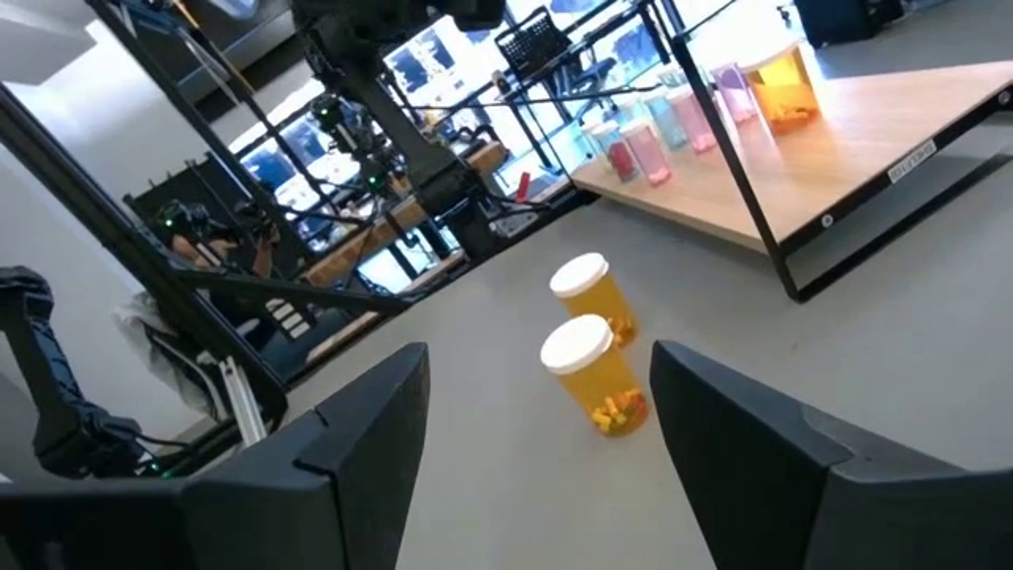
> Hey, how would you shift the pink bottle seen at column 684, row 108 so it ends up where the white cap seen at column 578, row 341 is? Use the camera's left/right, up/down and forward/back. (in centimetres)
Left by 12.4 centimeters, then down by 19.8 centimeters, then back by 16.3 centimeters.
> Does the white cap seen at column 578, row 341 stay within the width that fits between gripper fingers opened to 7 centimeters?
Yes.
